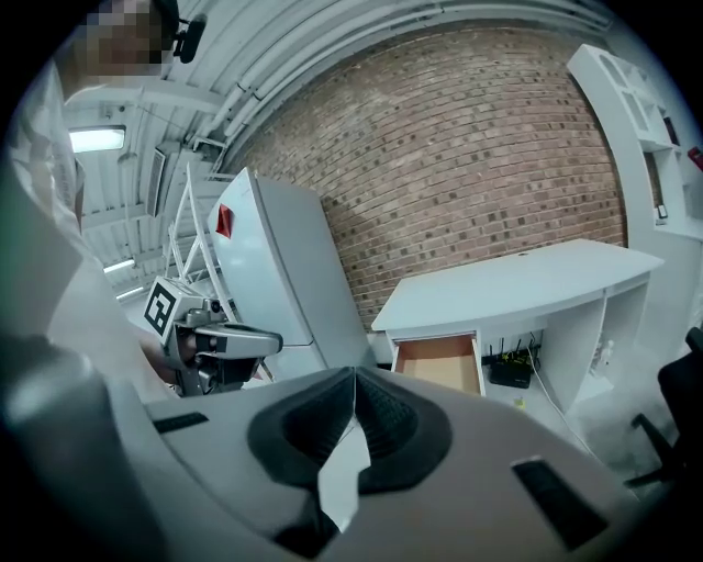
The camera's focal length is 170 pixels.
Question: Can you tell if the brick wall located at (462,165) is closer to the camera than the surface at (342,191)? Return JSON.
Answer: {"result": true}

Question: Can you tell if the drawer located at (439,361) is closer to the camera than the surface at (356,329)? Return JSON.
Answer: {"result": true}

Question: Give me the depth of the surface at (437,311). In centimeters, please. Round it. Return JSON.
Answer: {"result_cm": 51}

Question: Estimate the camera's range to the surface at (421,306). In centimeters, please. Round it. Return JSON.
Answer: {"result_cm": 59}

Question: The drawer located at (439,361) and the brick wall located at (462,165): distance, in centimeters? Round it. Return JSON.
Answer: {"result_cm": 103}

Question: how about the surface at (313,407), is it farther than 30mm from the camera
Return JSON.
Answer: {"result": true}

